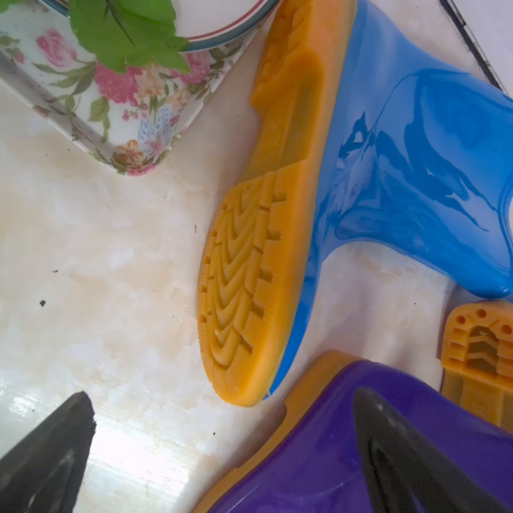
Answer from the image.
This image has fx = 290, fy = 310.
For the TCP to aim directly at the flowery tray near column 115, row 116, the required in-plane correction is 6.1 centimetres left and 7.6 centimetres up.
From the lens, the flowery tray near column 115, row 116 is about 17.4 centimetres away.
